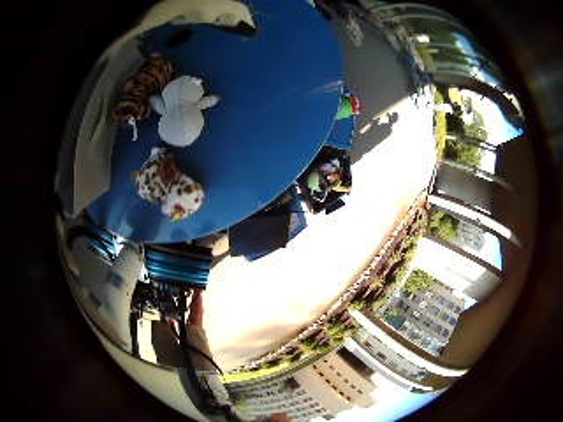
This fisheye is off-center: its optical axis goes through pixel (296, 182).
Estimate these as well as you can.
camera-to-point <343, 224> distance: 2.08 m
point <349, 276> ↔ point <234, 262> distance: 3.04 m
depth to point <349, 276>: 2.98 m
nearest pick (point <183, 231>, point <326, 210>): point <183, 231>
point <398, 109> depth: 2.15 m
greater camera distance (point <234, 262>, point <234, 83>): point <234, 262>
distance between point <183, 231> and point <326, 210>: 1.39 m
